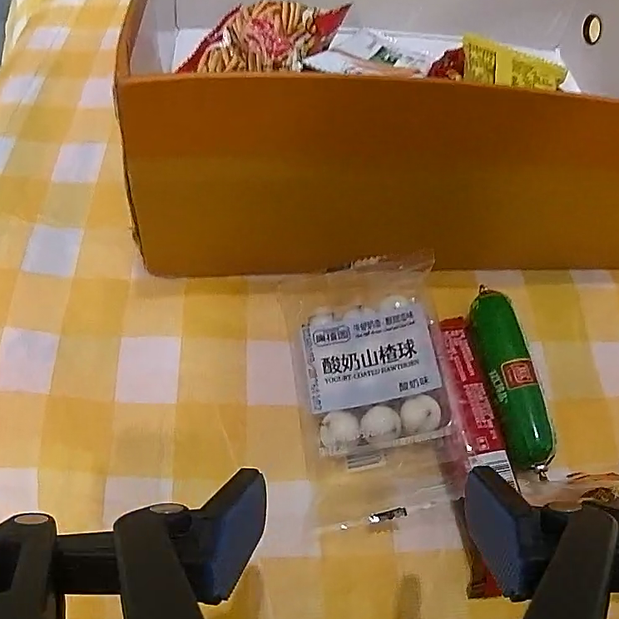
I'm about to grab the green sausage at pixel (512,382). How wide is it? A rough figure will do.
0.02 metres

What's the camera depth reading for the orange box at pixel (421,178)? A rough figure will do.
0.25 metres

depth from camera for the red stick pack at pixel (471,394)
A rough figure will do.
0.26 metres

